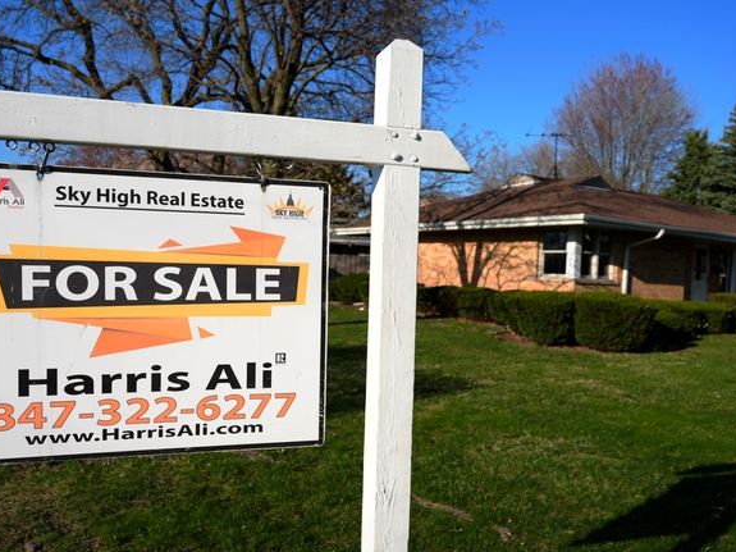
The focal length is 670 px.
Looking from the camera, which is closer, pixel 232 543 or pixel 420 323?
pixel 232 543

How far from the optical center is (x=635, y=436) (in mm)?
6649

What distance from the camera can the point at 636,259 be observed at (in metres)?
18.1

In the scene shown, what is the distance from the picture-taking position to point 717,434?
22.3 ft

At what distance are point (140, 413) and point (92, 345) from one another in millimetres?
258

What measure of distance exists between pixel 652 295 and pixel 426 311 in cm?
610

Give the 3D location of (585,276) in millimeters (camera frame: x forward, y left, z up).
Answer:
(17518, -5608, -1)

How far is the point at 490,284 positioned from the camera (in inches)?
788

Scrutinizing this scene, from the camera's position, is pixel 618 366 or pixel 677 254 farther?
pixel 677 254

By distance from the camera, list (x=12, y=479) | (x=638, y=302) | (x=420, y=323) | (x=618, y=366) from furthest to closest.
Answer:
(x=420, y=323) → (x=638, y=302) → (x=618, y=366) → (x=12, y=479)

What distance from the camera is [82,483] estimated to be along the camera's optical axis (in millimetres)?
4858

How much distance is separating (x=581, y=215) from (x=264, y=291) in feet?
48.6

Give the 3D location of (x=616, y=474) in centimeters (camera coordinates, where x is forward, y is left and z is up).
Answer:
(540, -197, -157)

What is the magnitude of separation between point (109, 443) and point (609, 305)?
39.2 ft

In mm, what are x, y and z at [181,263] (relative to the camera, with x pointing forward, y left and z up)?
(2050, 572, 39)

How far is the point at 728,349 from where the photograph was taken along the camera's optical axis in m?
13.9

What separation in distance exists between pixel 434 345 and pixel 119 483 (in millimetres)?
8747

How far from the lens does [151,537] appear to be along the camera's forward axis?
3.91 metres

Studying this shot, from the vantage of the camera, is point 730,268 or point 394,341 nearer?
point 394,341

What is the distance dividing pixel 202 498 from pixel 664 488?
134 inches

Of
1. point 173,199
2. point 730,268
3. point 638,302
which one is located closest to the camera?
point 173,199

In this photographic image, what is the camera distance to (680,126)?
4323cm

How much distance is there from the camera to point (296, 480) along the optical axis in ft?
16.4
